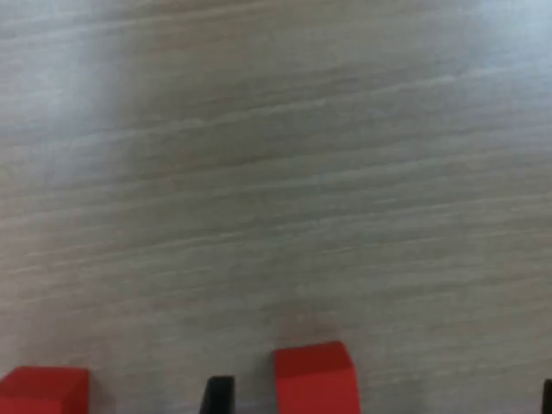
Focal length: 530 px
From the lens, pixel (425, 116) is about 0.19m away.
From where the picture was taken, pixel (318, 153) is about 0.19m away.
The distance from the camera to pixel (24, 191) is 0.18m.
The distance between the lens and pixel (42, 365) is 0.19m.
